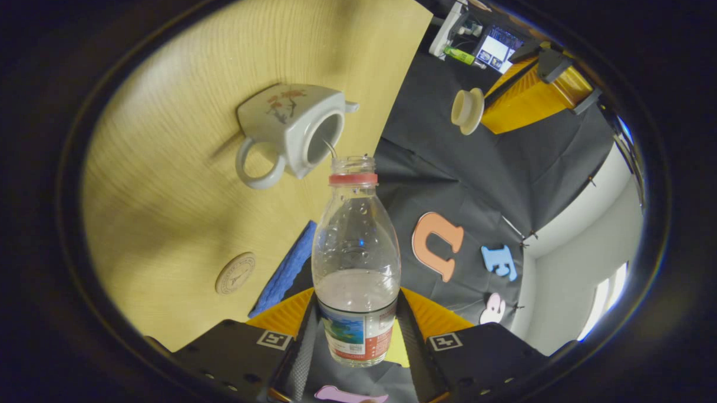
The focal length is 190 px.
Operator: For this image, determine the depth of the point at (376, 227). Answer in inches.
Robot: It's roughly 4.2 inches from the lens.
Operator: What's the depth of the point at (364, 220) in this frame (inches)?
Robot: 4.2 inches.
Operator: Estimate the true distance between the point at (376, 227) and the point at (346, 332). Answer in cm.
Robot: Straight line: 8.2 centimetres.
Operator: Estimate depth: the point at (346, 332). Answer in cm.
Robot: About 9.8 centimetres.
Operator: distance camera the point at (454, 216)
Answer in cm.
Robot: Maybe 88.4 centimetres.
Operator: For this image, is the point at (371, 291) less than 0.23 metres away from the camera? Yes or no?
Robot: Yes
